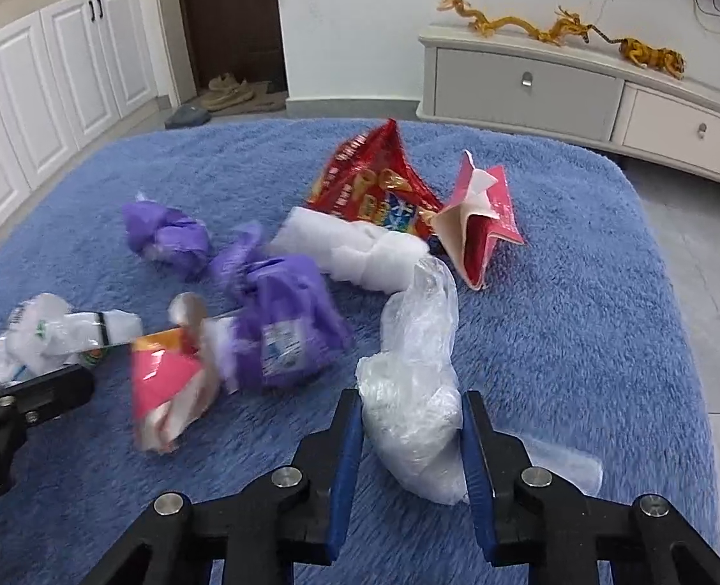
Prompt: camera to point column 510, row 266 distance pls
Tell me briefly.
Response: Point column 510, row 266 sits about 0.191 metres away.

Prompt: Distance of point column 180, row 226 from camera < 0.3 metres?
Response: yep

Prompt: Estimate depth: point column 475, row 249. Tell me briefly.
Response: I'd estimate 0.171 metres.

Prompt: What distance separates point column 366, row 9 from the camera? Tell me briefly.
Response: 1.174 metres, roughly.

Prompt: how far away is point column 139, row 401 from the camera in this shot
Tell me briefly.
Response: It's roughly 0.128 metres from the lens.

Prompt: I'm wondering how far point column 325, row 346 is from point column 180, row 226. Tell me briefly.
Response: ~0.122 metres

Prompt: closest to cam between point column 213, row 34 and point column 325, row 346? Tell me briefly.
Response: Point column 325, row 346 is closer.

